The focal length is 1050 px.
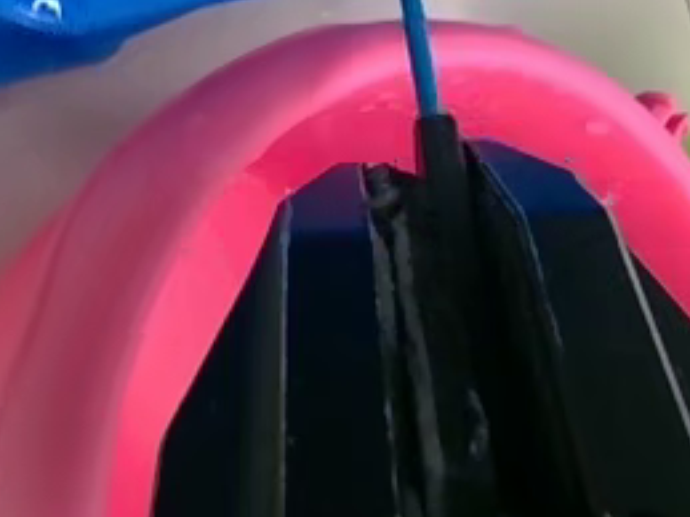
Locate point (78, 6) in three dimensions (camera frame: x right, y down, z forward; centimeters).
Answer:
(-3.1, -2.9, 12.0)

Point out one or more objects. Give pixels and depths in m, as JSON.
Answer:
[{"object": "pink bucket", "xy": [73, 361], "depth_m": 0.116}]

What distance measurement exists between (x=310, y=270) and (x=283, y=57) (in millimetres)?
65

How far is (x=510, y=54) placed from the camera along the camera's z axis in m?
0.139

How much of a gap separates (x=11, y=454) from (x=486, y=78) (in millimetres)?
74

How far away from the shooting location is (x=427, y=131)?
0.097 m

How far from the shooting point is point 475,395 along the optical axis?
70 millimetres

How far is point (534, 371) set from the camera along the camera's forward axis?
0.217 ft

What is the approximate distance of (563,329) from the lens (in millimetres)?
66

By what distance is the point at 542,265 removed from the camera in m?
0.071

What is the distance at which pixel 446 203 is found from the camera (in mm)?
86

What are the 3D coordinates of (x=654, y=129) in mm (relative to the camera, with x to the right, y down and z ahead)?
(45, -19, 153)

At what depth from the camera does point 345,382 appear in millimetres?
64
